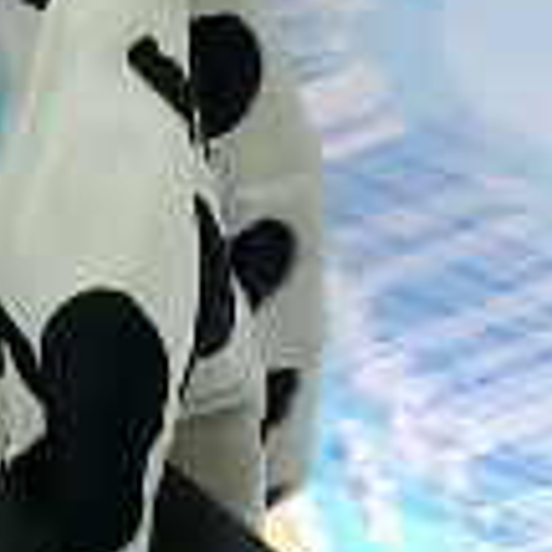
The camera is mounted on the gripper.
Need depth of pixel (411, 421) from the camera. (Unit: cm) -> Roughly 48.5 cm.
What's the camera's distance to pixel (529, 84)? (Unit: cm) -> Around 58.0 cm.
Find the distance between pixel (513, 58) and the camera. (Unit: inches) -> The camera is 23.4 in from pixel (513, 58).
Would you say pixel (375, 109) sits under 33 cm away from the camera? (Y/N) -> N
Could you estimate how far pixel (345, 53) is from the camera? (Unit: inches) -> It's about 24.3 in away.
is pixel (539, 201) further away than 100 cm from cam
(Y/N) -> N
